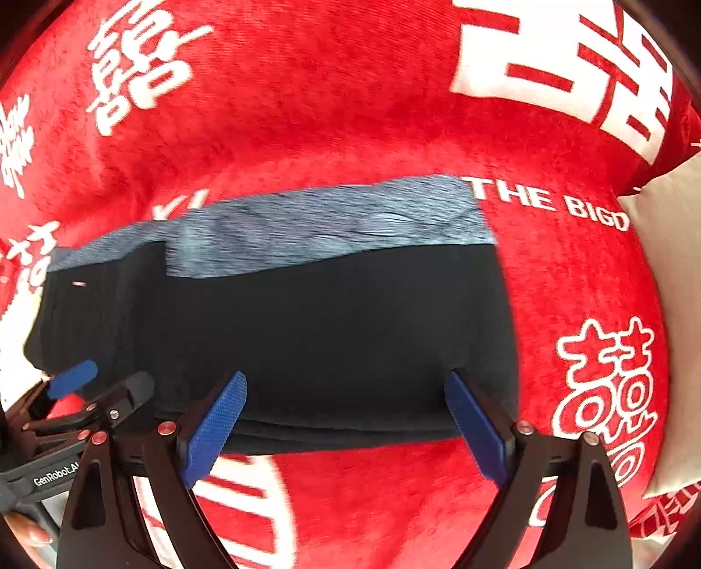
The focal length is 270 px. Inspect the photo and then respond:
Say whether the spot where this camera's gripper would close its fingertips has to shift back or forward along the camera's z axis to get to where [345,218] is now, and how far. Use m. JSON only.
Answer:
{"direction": "forward", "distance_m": 0.033}

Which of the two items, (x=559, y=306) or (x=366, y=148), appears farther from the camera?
(x=366, y=148)

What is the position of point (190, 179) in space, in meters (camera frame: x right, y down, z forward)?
(-0.177, -0.135, 0.257)

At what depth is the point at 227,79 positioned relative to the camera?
158 mm

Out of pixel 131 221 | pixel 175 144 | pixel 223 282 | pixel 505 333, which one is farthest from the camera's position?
pixel 131 221

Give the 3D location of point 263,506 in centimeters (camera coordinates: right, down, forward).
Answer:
(-5.9, 15.6, 15.0)

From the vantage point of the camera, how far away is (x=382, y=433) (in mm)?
127

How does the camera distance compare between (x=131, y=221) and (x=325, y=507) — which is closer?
(x=325, y=507)

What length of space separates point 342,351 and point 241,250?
0.305 ft

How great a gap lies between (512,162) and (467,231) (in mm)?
136

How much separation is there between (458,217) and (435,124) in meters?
0.116

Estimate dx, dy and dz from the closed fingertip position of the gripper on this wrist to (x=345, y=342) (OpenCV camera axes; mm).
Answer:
(0, -12, 13)

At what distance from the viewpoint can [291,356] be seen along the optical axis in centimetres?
14.4

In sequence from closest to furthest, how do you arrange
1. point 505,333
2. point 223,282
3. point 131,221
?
point 505,333
point 223,282
point 131,221

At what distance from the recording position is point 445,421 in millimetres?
121

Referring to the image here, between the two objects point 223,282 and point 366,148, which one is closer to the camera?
point 223,282

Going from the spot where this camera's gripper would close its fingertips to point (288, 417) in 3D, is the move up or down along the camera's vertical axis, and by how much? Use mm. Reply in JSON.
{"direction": "down", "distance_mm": 28}

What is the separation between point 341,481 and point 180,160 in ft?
1.113

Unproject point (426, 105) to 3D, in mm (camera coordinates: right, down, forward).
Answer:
(71, -164, 183)

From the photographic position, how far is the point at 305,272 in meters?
0.159

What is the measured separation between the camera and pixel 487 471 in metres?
0.066

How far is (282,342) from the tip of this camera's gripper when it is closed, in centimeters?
4.1

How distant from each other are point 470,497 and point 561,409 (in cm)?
9.4

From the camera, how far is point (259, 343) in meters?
0.149

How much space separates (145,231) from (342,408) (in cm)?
24.3

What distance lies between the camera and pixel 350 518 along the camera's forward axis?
0.142 meters

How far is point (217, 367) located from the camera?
149mm
